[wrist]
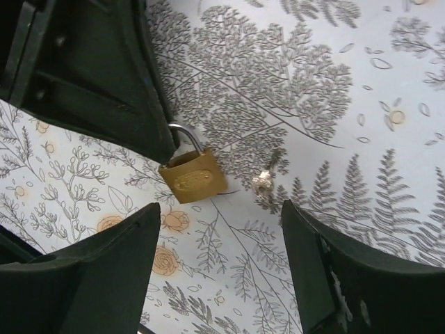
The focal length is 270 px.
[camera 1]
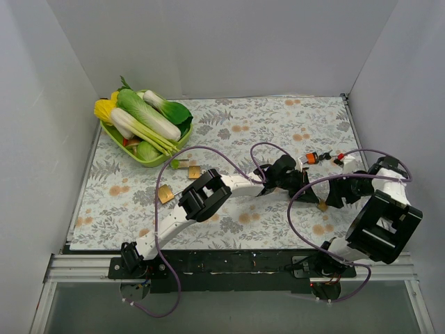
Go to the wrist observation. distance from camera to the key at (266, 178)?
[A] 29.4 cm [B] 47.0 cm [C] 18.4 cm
C
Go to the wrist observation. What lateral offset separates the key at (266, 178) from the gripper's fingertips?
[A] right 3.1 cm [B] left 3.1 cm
A
